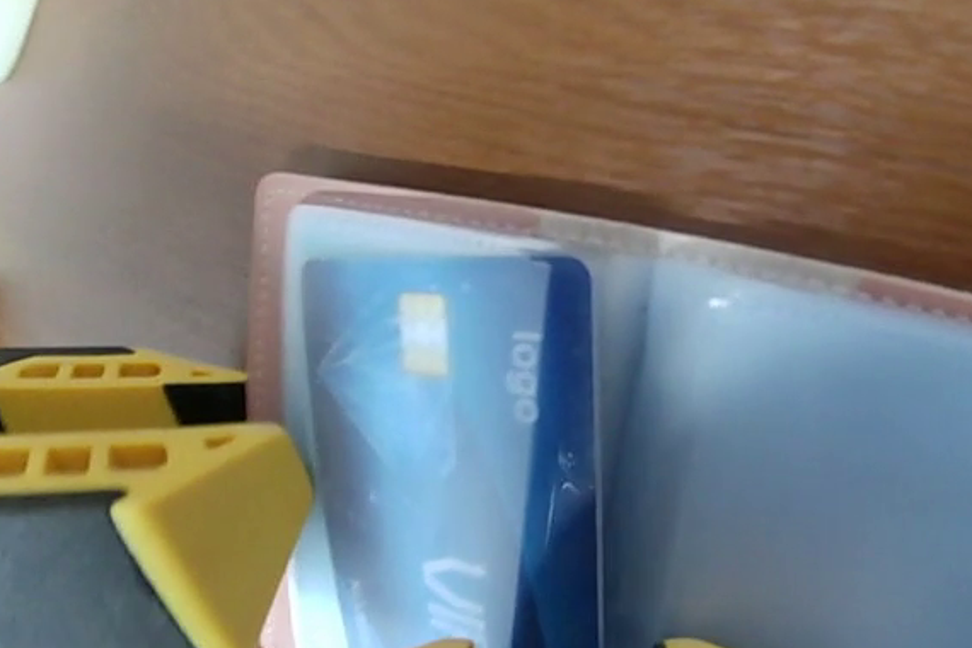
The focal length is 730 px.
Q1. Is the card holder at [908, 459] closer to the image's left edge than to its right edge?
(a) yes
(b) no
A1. b

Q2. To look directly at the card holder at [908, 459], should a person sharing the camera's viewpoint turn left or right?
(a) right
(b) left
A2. a

